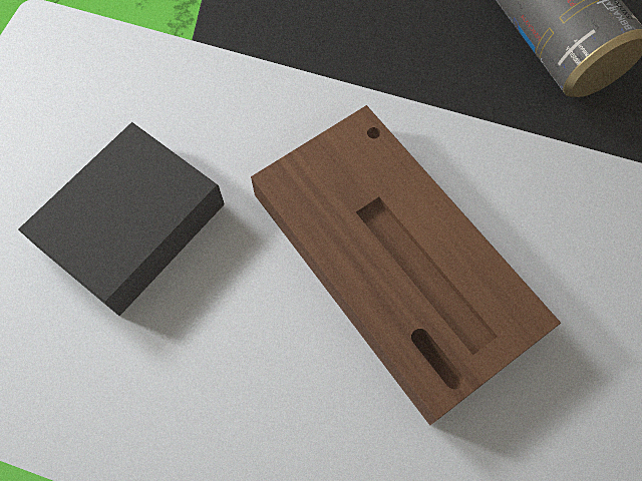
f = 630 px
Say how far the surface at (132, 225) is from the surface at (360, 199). 0.148 m
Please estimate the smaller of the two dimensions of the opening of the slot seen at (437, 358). 0.011 m
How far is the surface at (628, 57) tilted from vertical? 0°
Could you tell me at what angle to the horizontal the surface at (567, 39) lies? 56°
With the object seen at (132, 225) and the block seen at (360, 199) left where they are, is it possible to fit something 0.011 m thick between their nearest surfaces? yes
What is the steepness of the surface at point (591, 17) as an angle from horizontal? 20°
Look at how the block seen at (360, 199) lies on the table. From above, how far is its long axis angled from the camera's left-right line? 54°
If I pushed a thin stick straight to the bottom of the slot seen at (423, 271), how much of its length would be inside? 0.006 m
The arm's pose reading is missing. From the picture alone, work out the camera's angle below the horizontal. 67°
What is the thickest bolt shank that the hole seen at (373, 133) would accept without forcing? 0.009 m
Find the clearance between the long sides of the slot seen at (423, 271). 0.020 m
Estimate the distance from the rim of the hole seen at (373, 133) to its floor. 0.005 m
